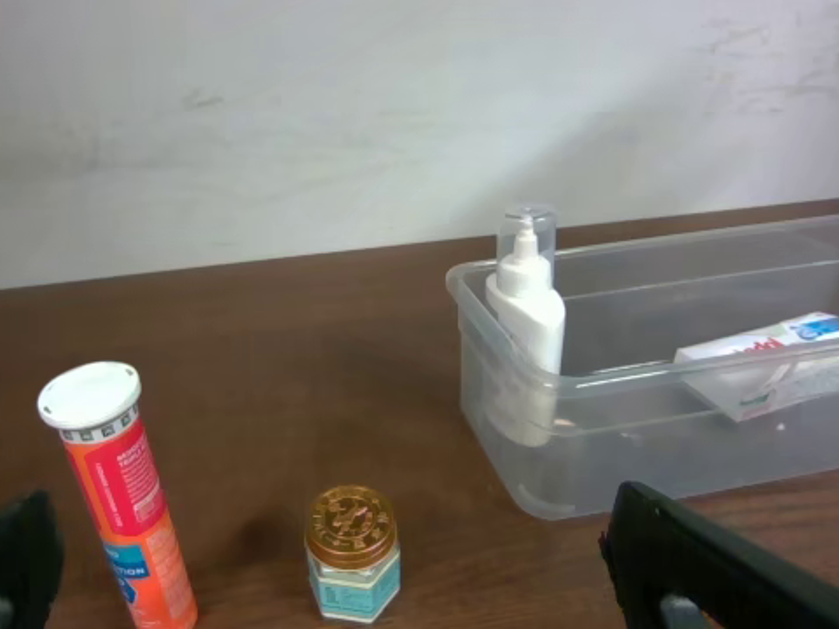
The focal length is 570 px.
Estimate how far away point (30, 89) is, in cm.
52.0
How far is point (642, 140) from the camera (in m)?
0.620
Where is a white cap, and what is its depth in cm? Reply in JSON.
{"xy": [90, 393], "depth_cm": 19.7}
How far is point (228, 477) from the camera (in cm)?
34.4
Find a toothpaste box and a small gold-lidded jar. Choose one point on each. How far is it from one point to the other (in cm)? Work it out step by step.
Toothpaste box: at (750, 390), depth ≈ 25.7 cm
Small gold-lidded jar: at (350, 525), depth ≈ 24.3 cm
Gap across the image ≈ 19.1 cm
Depth gap = 25.7 - 24.3 = 1.4 cm
Total distance = √(gap across the image² + depth gap²) = √(19.1² + 1.4²) = 19.2 cm
